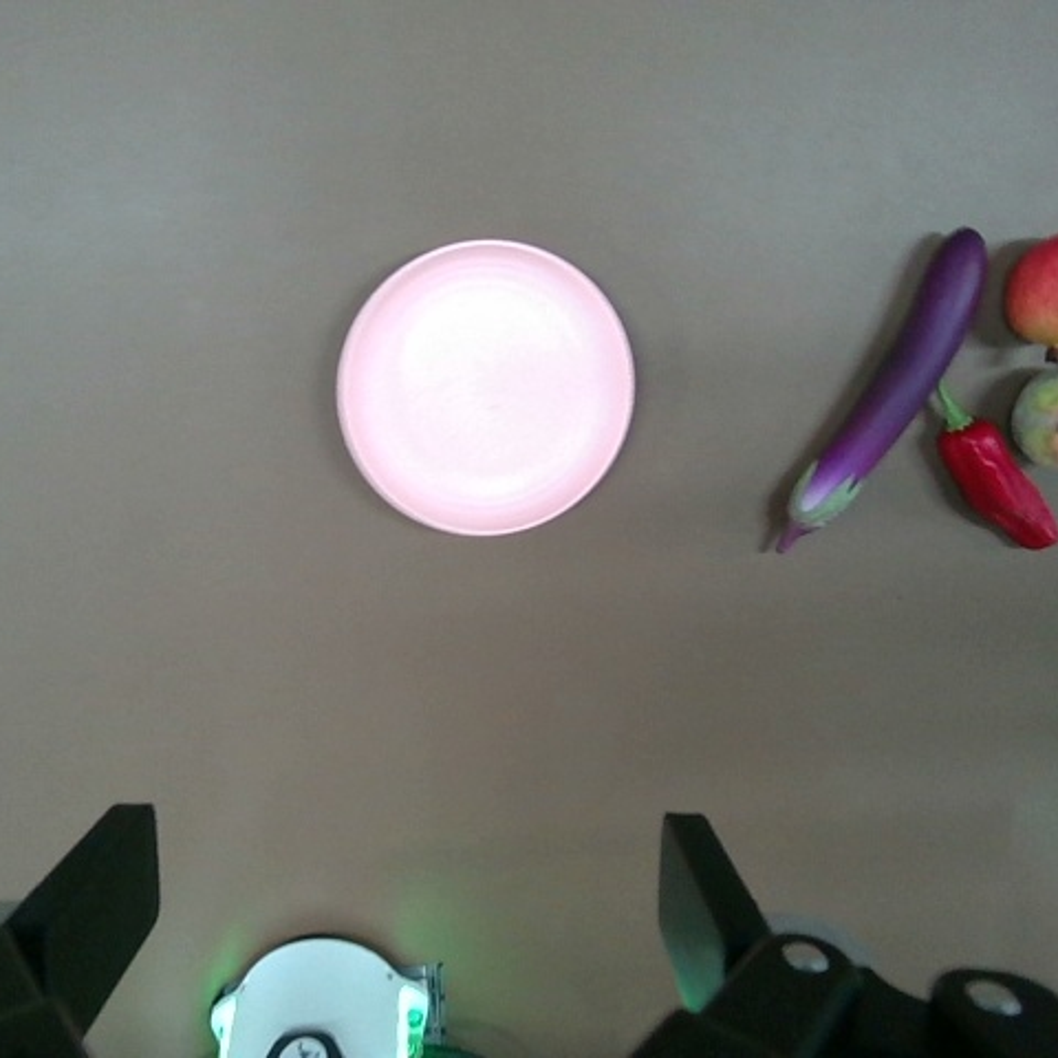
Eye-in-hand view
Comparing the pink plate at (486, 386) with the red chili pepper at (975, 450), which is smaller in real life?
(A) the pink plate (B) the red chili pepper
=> (B) the red chili pepper
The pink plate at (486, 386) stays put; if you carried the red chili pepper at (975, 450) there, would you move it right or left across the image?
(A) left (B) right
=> (A) left
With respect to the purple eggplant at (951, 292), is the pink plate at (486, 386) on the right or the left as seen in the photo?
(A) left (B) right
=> (A) left
